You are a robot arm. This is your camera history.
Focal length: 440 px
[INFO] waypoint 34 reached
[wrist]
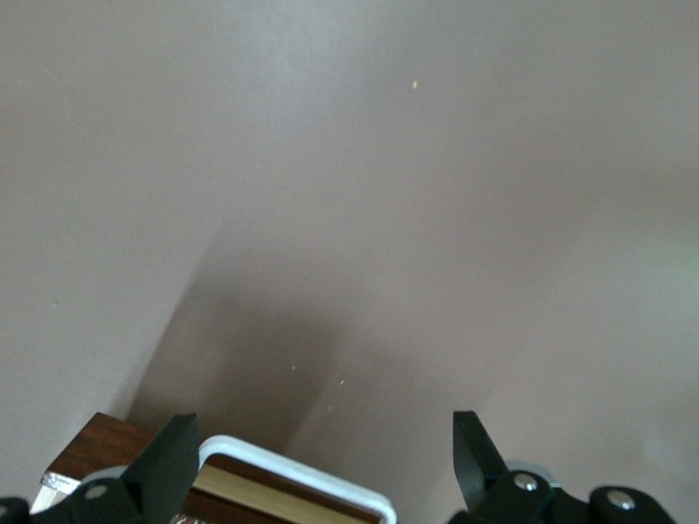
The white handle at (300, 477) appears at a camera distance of 0.317 m.
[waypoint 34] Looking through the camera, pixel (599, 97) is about 0.452 m away.
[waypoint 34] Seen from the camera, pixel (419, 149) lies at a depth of 0.436 m.
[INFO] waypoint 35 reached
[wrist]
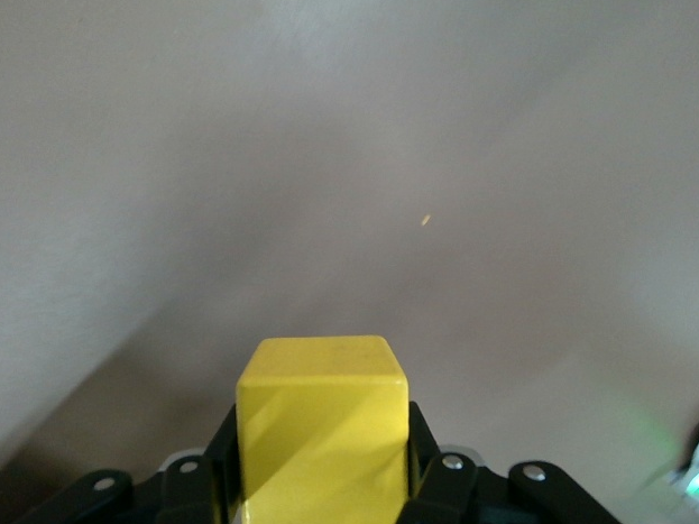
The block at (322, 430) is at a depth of 0.130 m.
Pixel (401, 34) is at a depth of 0.307 m.
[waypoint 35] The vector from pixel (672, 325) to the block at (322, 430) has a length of 0.475 m.
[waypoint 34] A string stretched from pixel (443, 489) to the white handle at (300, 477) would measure 0.272 m.
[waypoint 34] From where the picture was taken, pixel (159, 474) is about 0.119 m away.
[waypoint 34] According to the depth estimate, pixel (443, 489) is 0.514 m from the camera.
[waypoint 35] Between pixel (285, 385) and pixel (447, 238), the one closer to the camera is pixel (285, 385).
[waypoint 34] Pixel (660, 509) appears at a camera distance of 0.094 m.
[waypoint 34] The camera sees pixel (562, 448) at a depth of 0.528 m.
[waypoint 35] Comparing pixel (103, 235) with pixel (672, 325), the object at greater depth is pixel (672, 325).
